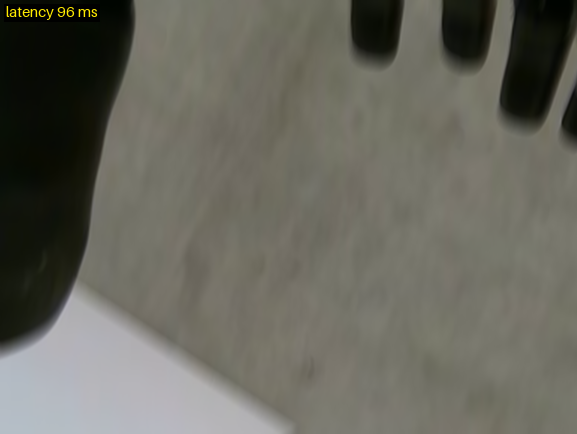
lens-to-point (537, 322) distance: 61.2 cm.
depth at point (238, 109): 69.8 cm.
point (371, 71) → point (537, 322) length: 33.0 cm.
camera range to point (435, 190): 63.9 cm.
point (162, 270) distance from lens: 72.9 cm.
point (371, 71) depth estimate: 65.5 cm.
